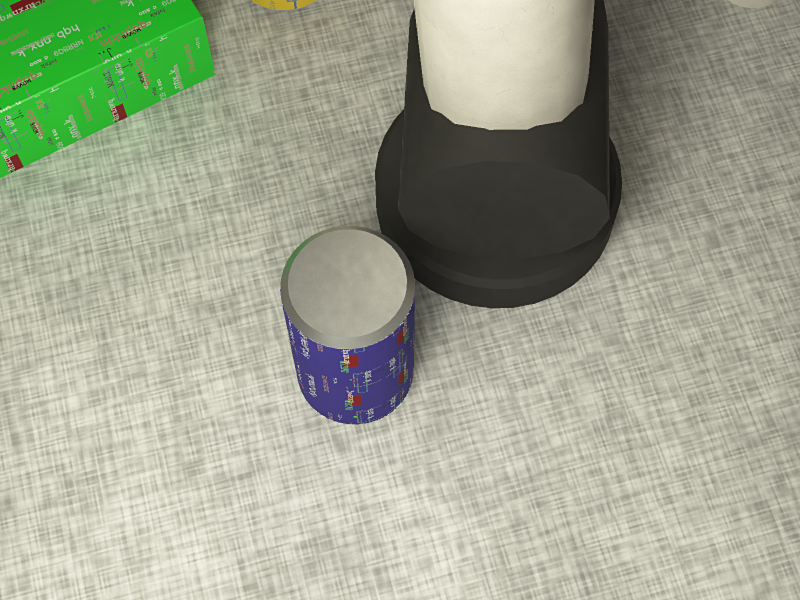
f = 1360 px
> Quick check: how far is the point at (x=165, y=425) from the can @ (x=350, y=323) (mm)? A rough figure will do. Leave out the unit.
163
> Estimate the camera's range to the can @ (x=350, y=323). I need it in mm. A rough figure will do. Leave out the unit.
653
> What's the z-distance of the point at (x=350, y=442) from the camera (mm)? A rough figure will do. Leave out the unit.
757
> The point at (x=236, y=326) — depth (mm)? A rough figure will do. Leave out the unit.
785
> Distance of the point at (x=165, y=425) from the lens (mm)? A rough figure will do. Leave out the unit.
761
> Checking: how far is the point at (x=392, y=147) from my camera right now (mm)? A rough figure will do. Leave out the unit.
793
